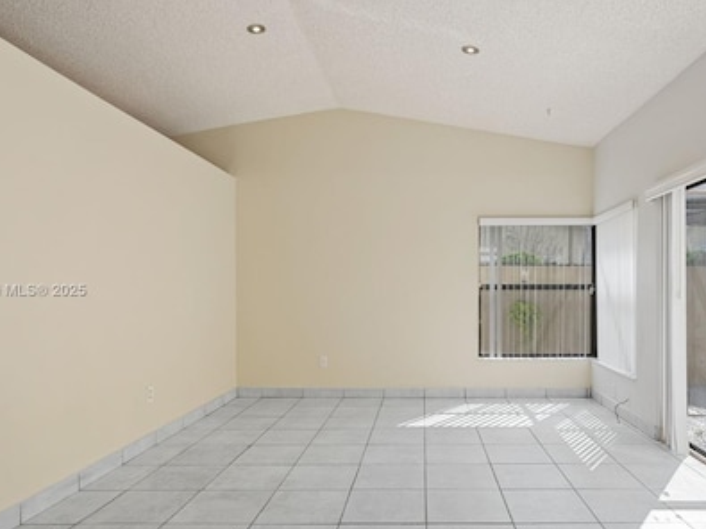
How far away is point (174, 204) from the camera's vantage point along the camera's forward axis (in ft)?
15.5

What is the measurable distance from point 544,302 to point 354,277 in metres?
2.15

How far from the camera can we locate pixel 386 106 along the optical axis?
565 cm

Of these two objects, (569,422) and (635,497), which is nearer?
(635,497)

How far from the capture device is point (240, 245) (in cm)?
606

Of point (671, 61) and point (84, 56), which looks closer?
point (671, 61)

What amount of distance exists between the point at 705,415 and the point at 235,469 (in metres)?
3.37

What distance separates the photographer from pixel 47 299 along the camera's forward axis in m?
3.21

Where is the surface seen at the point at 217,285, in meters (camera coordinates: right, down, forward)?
(-1.35, 0.23, 5.59)

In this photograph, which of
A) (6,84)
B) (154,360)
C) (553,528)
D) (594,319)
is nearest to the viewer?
(553,528)

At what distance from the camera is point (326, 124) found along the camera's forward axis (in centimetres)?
601

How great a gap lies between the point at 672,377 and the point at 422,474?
2046 millimetres

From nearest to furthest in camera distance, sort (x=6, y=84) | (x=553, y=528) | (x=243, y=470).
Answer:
1. (x=553, y=528)
2. (x=6, y=84)
3. (x=243, y=470)

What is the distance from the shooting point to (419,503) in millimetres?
2899

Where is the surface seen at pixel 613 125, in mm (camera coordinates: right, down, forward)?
(2548, -1349, 4830)

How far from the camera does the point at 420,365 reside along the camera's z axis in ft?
18.9

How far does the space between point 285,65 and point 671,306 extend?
12.6 ft

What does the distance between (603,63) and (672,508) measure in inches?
120

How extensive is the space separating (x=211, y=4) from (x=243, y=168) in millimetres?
2378

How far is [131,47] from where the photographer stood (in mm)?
4284

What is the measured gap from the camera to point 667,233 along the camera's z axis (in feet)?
12.2

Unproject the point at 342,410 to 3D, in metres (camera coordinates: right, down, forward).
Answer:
(-0.09, 1.49, 5.31)

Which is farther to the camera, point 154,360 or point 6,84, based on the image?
point 154,360
